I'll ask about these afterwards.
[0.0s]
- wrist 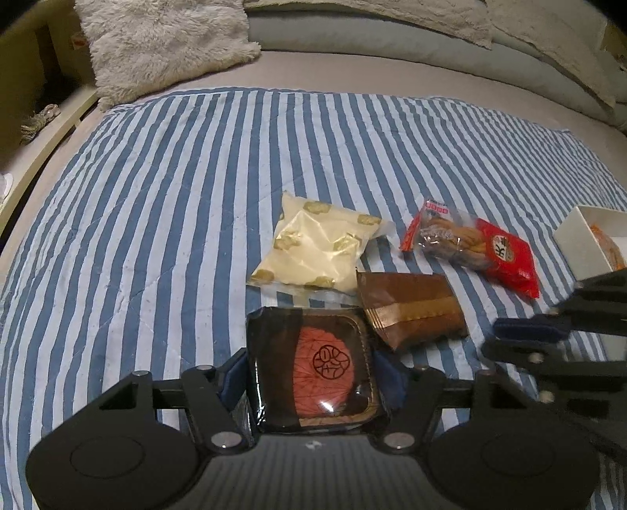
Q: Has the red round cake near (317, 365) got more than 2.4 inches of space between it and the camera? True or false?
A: true
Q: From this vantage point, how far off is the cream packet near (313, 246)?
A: ~7.7 inches
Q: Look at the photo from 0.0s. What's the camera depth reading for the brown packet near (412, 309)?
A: ~6.8 inches
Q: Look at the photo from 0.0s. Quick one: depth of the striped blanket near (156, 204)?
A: ~8.9 inches
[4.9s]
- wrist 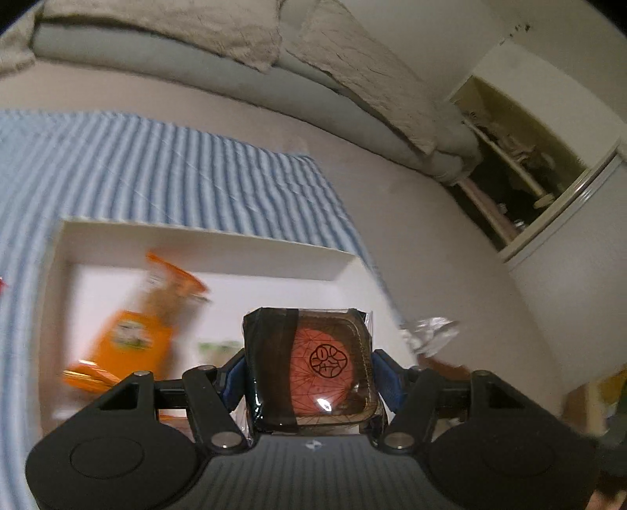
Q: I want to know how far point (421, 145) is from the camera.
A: ~39.5 inches
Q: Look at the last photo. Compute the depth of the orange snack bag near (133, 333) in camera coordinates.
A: ~6.4 inches
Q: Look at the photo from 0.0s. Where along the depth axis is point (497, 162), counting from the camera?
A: ~12.3 inches
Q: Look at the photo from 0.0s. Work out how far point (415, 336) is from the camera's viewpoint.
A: ~6.6 inches
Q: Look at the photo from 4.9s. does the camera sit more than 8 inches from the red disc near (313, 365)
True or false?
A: false
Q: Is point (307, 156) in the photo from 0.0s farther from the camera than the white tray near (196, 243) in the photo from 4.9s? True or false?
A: true
